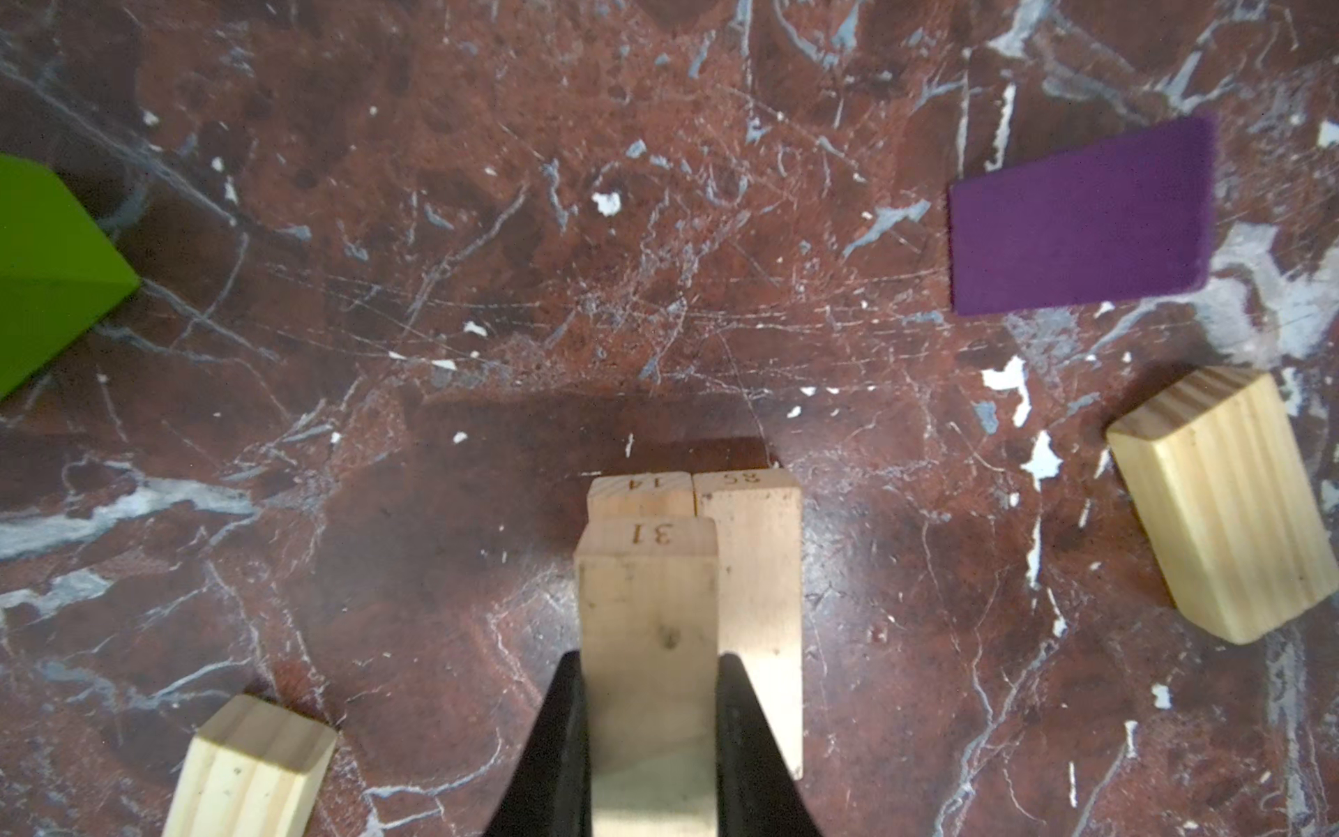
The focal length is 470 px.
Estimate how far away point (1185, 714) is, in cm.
14.0
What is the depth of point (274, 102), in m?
0.10
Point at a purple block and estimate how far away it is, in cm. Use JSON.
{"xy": [1090, 224], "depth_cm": 9.5}
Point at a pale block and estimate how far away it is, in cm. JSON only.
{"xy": [644, 559], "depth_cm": 8.0}
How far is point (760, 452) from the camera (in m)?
0.12
